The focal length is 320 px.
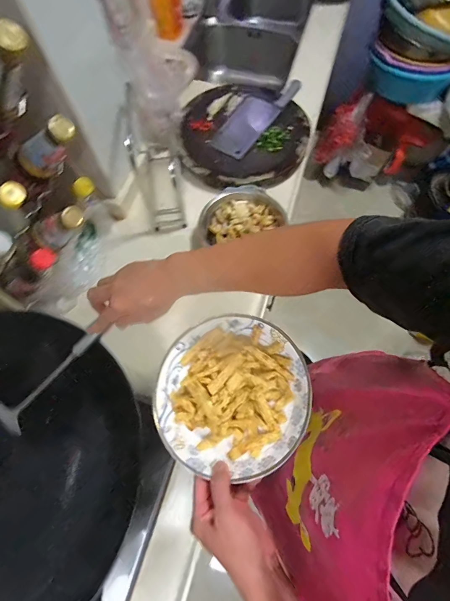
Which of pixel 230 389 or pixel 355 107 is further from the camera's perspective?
pixel 355 107

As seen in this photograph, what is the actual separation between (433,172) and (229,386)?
1.86m

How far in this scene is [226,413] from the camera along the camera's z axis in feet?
1.38

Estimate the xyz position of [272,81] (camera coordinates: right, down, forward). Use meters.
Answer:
(0.196, -0.897, 1.326)

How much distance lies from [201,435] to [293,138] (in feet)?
2.55

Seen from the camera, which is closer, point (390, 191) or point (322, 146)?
point (322, 146)

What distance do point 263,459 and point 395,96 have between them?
5.529 feet

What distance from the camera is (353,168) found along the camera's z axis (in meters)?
1.70

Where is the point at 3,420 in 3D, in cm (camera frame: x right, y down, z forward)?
(-35.4, 19.2, 51.8)

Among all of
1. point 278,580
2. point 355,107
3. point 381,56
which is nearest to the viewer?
point 278,580

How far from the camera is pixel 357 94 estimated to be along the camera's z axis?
57.89 inches

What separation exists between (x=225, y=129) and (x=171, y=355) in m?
0.73

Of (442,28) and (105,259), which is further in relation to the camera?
(442,28)

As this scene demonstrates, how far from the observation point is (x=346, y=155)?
5.335 feet

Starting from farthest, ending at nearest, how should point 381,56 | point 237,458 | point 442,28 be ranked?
point 381,56, point 442,28, point 237,458

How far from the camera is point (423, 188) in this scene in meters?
1.76

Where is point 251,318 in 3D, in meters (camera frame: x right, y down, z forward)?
(0.038, 0.026, 0.468)

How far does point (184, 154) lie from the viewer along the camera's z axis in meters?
0.85

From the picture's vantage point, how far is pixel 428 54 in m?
1.26

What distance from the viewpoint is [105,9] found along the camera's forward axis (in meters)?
0.62

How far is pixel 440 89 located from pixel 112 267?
5.015 ft

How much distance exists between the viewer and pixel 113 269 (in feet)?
2.58

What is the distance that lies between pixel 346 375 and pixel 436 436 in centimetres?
22.9
